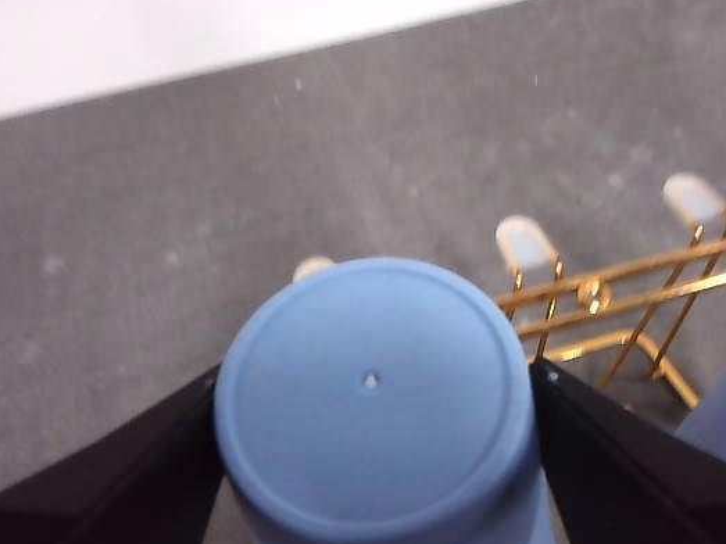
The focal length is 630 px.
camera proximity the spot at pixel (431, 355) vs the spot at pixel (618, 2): The spot at pixel (431, 355)
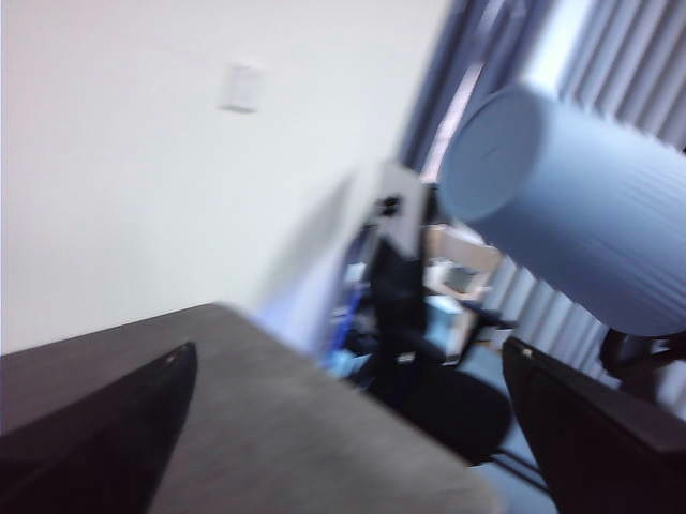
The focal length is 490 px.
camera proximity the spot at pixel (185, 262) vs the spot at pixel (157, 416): The spot at pixel (157, 416)
